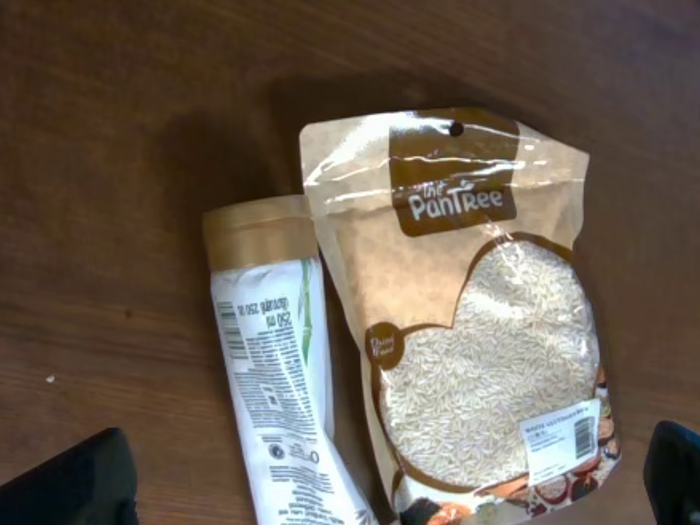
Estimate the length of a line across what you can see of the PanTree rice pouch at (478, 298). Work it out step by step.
Real span ≈ 22.3 cm
Edges: (429, 110), (536, 514)
Span in the image = √((536 - 429)² + (514 - 110)²) = 418 px
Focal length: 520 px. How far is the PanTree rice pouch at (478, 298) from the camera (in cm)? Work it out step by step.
Distance = focal length · real span / span in the image = 520 · 22.3 / 418 = 27.7 cm
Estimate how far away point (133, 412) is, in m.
0.24
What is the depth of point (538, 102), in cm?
30.7
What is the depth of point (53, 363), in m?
0.23
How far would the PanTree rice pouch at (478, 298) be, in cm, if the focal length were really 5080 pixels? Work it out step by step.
Distance = focal length · real span / span in the image = 5080 · 22.3 / 418 = 271.0 cm
